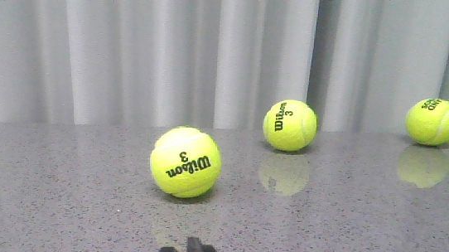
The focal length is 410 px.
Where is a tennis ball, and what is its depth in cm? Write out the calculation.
Position in the image: (185, 155)
Endpoints: (150, 162), (220, 162)
Size in the image = 220 - 150 = 70 px
Real size ≈ 6.6 cm
Depth = focal length * real size / size in the image = 410 * 6.6 / 70 = 38.7 cm
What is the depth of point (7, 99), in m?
0.654
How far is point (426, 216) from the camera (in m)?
0.368
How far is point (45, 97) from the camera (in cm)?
66.9
